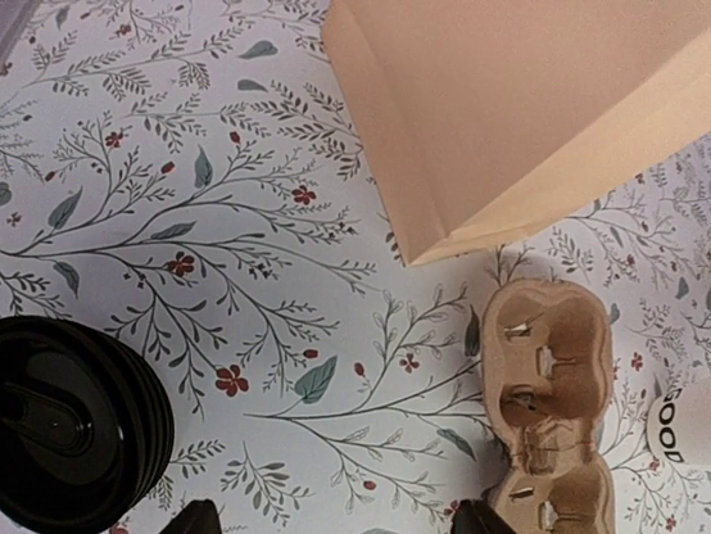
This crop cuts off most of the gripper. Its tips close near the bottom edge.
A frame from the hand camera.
Is the gap between the fingertips and the black lid located at (x=62, y=413) smaller than 30 centimeters? Reply YES or NO. YES.
How should I move, left or right, to get my gripper in line with the brown paper bag located at (x=501, y=114)? Right.
Robot self-check: advance 9 centimeters in gripper direction; still short of the brown paper bag located at (x=501, y=114)? Reply YES or NO. YES.
The white cup located at (x=701, y=420) sits on which side of the fingers, left or right? Right.
State whether the cardboard cup carrier located at (x=547, y=333) appears left or right of the gripper. Right.
